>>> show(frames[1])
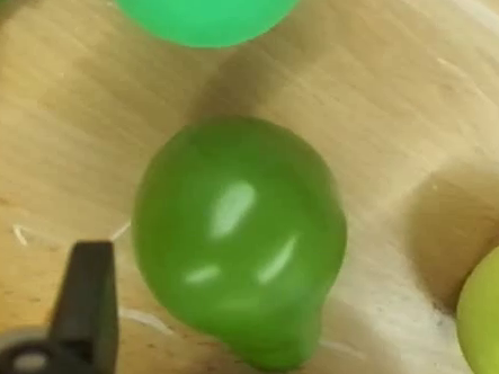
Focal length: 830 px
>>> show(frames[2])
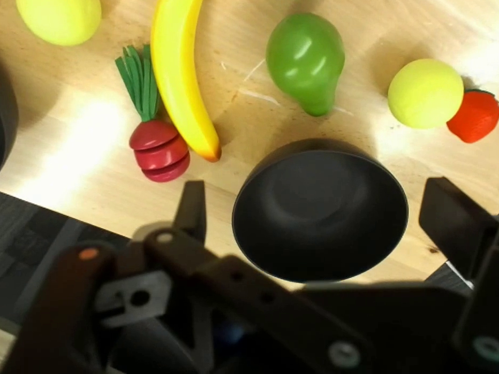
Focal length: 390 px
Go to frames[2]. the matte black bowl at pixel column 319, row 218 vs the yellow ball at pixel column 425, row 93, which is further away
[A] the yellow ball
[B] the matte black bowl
B
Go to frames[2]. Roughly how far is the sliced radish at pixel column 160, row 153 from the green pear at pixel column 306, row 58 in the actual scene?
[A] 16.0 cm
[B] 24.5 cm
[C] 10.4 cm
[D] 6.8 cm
A
